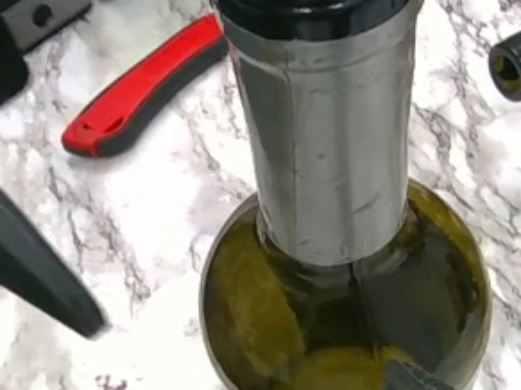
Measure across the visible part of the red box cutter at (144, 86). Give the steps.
Actual size ≈ 3.1 cm
Edges: (129, 71), (163, 106)
Size in pixels = √((163 − 129)² + (106 − 71)²) = 49 px
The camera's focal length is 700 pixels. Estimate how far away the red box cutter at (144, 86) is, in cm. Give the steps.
Distance = focal length × actual size / size in pixels = 700 × 3.1 / 49 = 44.3 cm
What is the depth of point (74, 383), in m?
0.389
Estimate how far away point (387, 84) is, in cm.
9.8
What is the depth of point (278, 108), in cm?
10.3
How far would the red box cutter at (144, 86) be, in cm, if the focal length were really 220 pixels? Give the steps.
Distance = focal length × actual size / size in pixels = 220 × 3.1 / 49 = 13.9 cm
